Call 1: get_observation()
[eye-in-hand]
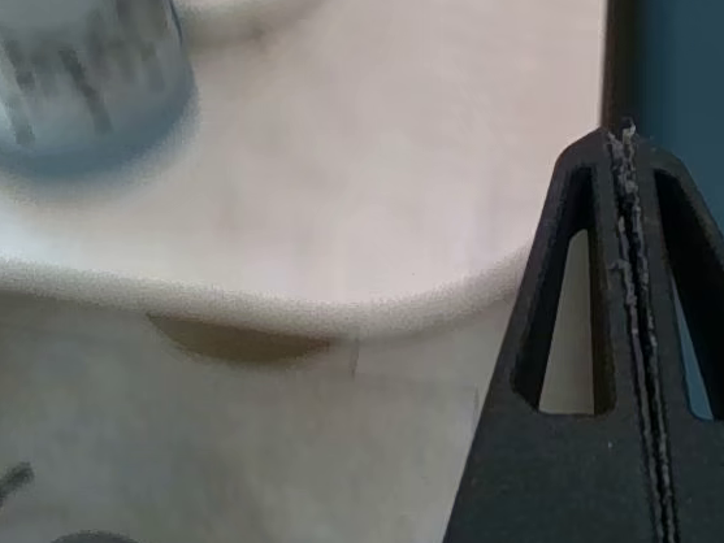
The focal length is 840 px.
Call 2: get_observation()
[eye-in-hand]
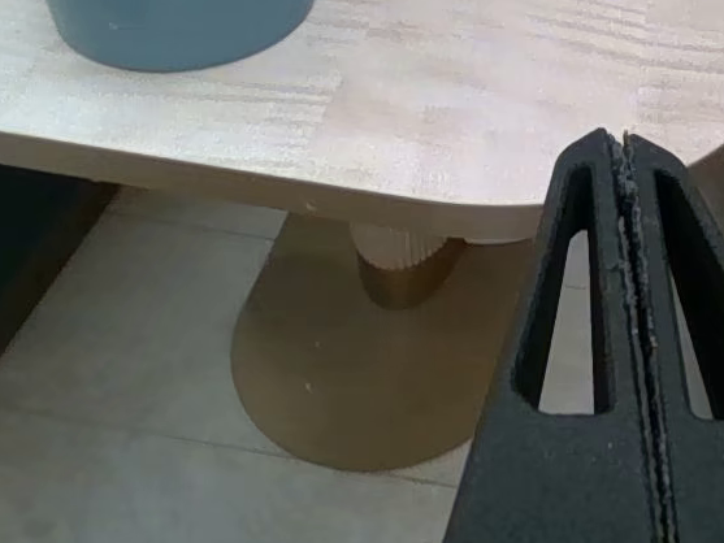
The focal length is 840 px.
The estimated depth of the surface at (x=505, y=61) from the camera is 36.1 centimetres.
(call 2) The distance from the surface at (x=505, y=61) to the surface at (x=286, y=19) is 10.2 centimetres.
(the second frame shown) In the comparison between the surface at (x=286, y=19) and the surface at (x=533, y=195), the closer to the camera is the surface at (x=533, y=195).
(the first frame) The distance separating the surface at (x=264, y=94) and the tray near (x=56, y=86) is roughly 10.7 centimetres.
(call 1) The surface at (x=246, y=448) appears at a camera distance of 113.5 centimetres.
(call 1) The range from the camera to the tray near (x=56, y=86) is 42.7 centimetres.
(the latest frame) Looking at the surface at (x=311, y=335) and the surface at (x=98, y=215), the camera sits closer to the surface at (x=311, y=335).
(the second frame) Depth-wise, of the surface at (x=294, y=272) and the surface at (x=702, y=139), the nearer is the surface at (x=702, y=139).
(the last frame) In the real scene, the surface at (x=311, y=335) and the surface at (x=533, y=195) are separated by 86.0 centimetres, point to point.
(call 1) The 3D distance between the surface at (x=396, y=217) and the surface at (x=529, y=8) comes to 17.1 centimetres.
